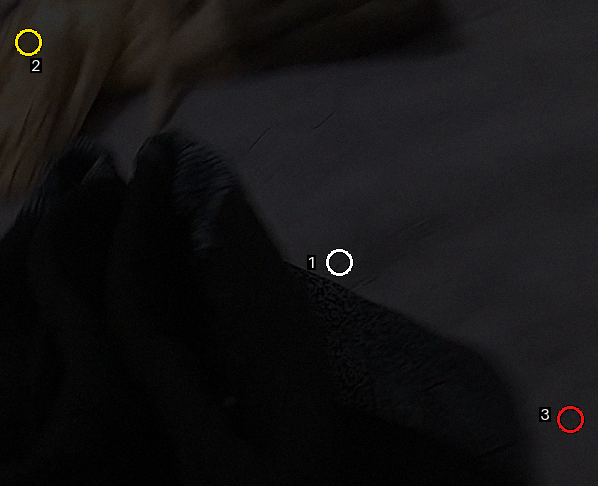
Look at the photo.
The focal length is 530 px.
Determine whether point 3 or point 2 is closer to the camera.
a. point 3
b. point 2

a. point 3

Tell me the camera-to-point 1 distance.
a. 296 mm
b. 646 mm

a. 296 mm

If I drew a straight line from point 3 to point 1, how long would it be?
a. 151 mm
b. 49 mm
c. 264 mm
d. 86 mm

a. 151 mm

